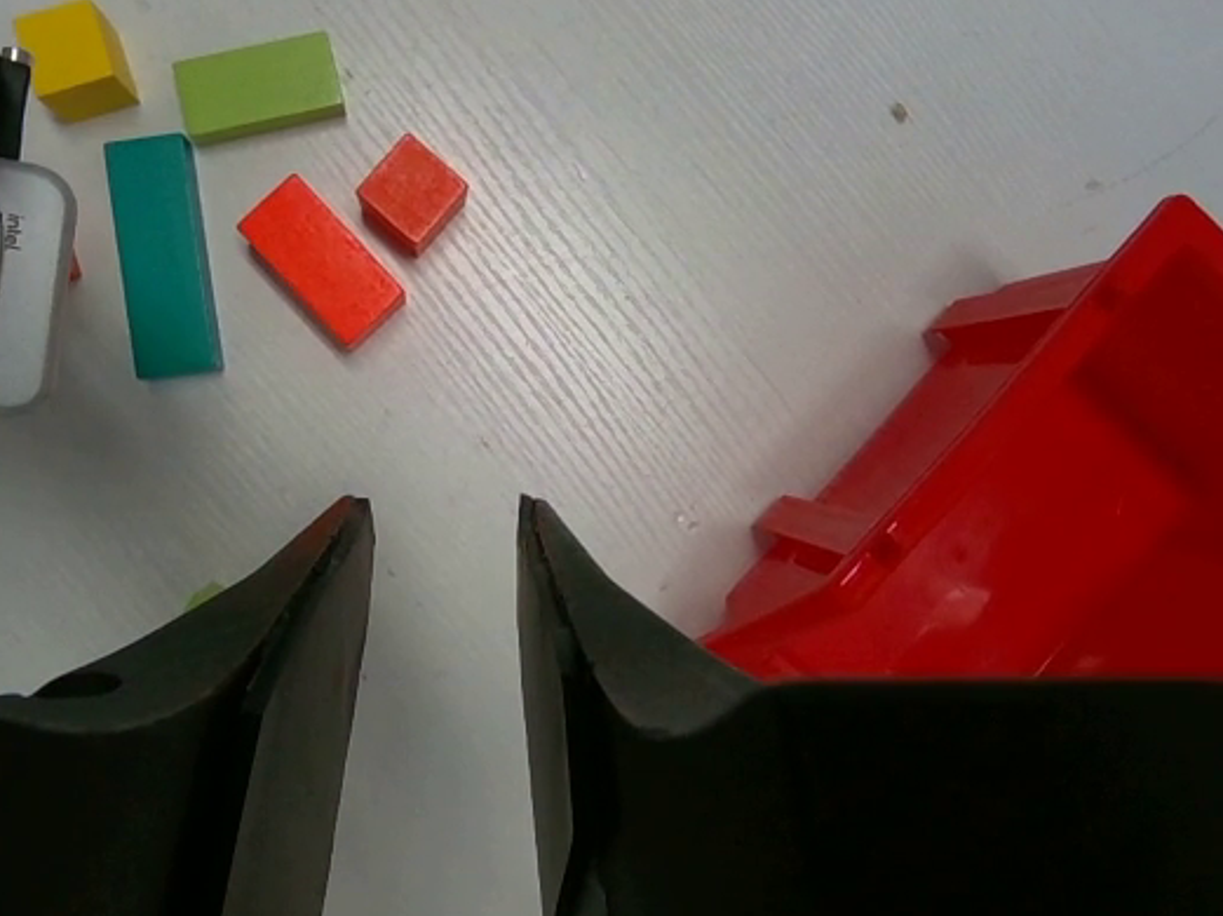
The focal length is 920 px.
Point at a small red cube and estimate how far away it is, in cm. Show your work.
Pixel: (411, 193)
Opposite edges: (381, 231), (442, 159)
Size in the image = sqrt((442 - 381)^2 + (231 - 159)^2) = 94 px
Physical size: about 2.8 cm
Depth = focal length * physical size / size in the image = 920 * 2.8 / 94 = 27.4 cm
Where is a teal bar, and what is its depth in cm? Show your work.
Pixel: (149, 170)
Opposite edges: (146, 137), (180, 374)
Size in the image = sqrt((180 - 146)^2 + (374 - 137)^2) = 239 px
Physical size: about 7.5 cm
Depth = focal length * physical size / size in the image = 920 * 7.5 / 239 = 28.9 cm
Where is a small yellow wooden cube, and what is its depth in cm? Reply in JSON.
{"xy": [83, 76], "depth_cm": 27.4}
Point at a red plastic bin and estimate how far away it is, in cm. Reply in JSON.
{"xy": [1031, 522], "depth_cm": 31.4}
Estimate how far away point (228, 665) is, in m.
0.082
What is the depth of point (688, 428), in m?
0.308
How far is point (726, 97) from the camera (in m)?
0.309
